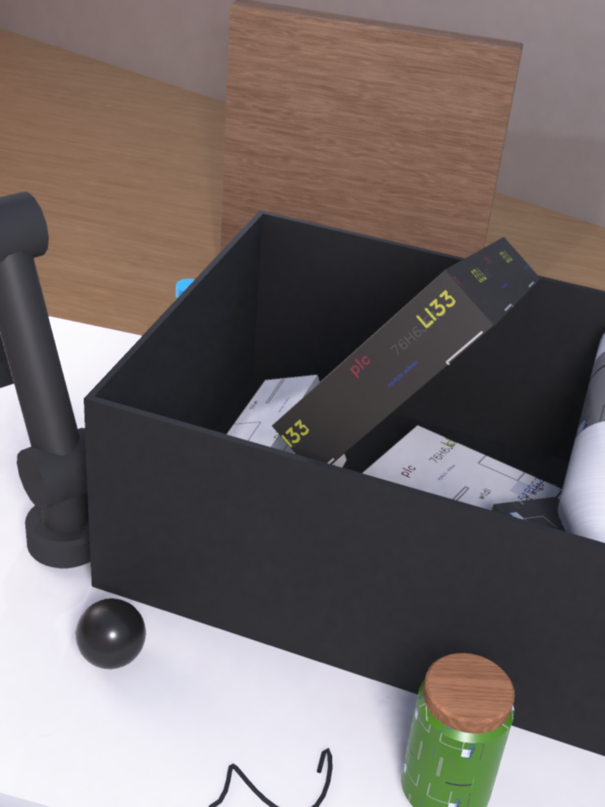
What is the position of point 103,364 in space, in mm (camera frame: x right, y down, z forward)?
(-242, -47, 1373)

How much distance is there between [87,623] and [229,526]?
0.15 metres

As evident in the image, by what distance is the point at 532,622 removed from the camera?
2.967 feet

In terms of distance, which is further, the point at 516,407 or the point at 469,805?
the point at 516,407

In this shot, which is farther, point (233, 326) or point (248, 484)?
point (233, 326)

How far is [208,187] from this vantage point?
3.86m

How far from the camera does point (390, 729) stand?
37.88 inches

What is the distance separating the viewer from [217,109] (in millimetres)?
4439

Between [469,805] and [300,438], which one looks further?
[300,438]

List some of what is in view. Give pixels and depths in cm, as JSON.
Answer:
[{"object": "ball", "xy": [110, 634], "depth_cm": 95.5}]

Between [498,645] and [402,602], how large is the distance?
8.6 centimetres

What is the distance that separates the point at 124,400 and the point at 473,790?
443 mm

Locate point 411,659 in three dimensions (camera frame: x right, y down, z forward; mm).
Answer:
(94, 221, 974)

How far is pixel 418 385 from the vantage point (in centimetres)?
90.4

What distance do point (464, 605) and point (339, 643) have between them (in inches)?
5.25

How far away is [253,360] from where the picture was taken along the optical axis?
1359 millimetres

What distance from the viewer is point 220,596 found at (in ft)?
3.33

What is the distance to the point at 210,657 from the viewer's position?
1.01 metres
